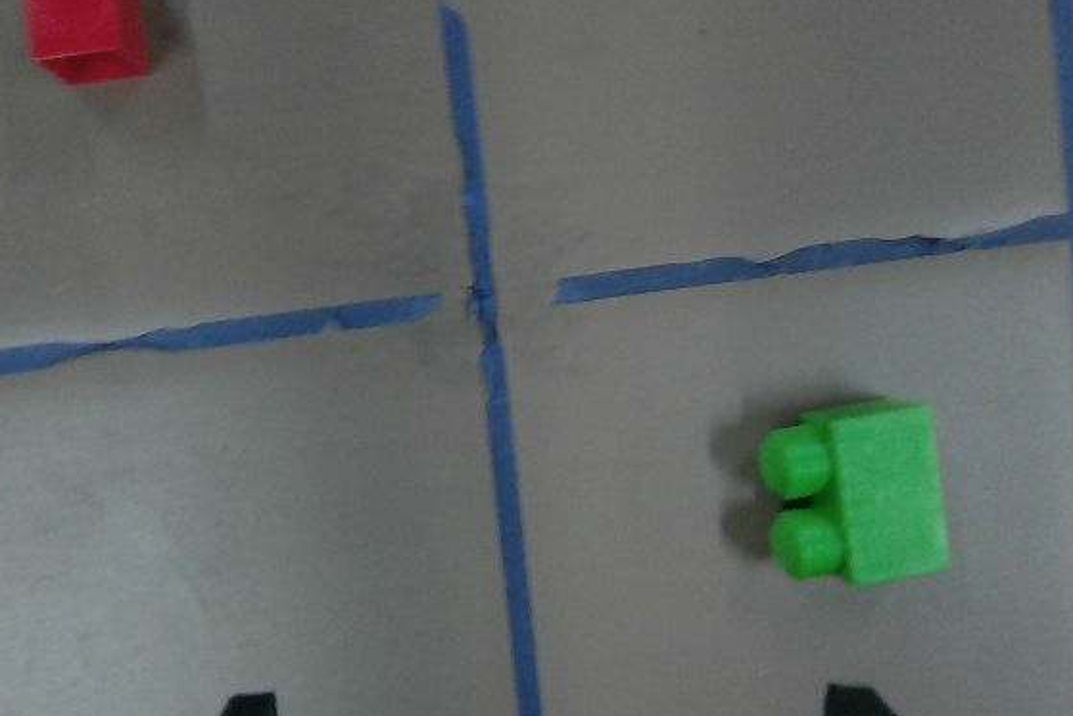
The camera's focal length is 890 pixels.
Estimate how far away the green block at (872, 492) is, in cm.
32.2
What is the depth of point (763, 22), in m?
0.345
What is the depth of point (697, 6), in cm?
34.4
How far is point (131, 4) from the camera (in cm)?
32.6
